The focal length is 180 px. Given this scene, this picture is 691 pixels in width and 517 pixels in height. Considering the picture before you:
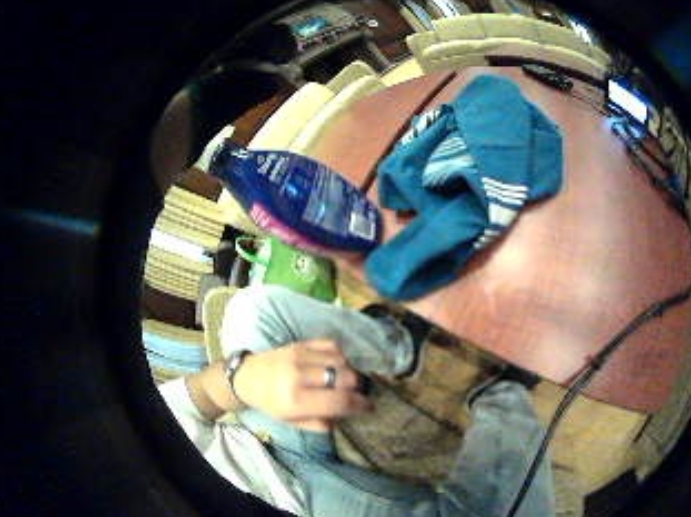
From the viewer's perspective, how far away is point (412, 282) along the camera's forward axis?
0.28 m

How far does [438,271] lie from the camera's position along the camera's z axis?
0.25 meters

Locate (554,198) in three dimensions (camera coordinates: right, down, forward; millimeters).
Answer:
(263, -88, 115)

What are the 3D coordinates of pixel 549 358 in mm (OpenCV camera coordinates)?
(214, 117, 86)

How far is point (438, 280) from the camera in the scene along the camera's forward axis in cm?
24.5

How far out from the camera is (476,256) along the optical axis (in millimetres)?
211

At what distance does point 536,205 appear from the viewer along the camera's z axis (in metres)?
0.14

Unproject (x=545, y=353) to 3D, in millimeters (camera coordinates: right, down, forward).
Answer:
(212, 113, 93)

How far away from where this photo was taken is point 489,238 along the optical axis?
0.18 m

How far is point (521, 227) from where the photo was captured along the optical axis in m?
0.16

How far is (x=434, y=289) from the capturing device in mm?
260

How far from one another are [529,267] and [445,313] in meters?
0.14

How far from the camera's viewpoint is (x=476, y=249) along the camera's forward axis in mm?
197
